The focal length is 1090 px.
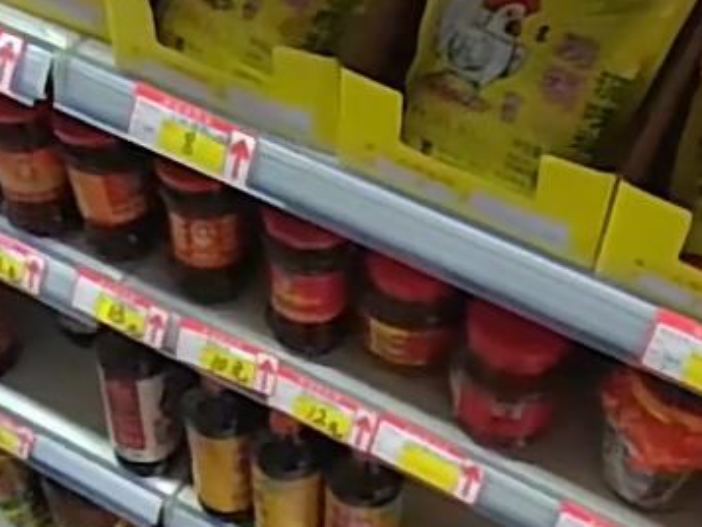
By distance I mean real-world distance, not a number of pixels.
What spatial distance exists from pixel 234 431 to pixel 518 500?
0.338 meters

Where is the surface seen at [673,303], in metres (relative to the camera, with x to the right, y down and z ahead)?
(0.173, 0.022, 0.573)

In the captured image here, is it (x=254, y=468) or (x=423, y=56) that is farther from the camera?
(x=254, y=468)

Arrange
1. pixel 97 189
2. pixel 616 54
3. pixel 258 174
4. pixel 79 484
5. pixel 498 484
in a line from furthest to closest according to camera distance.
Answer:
pixel 79 484, pixel 97 189, pixel 498 484, pixel 258 174, pixel 616 54

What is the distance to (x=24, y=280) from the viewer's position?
3.038 feet

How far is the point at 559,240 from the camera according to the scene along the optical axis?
0.594 meters

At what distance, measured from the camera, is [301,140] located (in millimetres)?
656

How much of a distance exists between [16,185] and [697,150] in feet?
1.773

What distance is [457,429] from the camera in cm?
79.7

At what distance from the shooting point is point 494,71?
23.75 inches

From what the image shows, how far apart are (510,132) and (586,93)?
0.047 meters

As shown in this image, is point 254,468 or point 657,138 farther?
point 254,468

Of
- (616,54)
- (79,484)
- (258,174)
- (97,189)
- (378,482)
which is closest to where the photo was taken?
(616,54)

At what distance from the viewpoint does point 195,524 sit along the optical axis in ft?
3.816

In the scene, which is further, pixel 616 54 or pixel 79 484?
pixel 79 484

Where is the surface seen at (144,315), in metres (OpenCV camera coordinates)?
(-0.163, 0.042, 0.885)

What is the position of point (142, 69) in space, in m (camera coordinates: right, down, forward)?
(-0.131, -0.122, 0.709)

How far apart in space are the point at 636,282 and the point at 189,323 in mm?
405

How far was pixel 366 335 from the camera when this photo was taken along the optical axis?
827 millimetres

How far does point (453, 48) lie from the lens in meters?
0.616

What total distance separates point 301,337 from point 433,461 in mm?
139

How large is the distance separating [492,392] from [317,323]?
15.0cm

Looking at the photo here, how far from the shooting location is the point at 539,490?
76.7 cm
